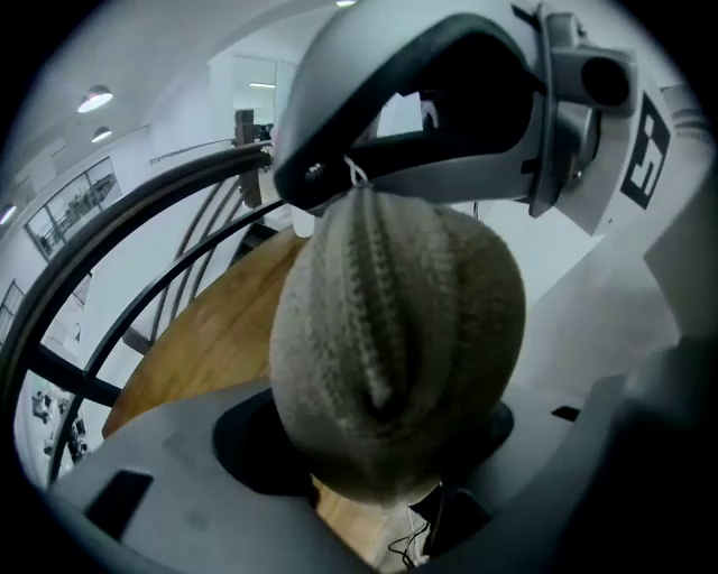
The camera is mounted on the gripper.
What's the length of the vector from the point at (390, 325) to the point at (236, 348), in centimetres? Just the number. 36.0
I'm trying to figure out if the point at (236, 348) or the point at (246, 205) is closer to the camera. Which? point at (236, 348)
Tell me the distance from the viewpoint to the point at (360, 357). (Unit: centimetres) Just the number. 7.2
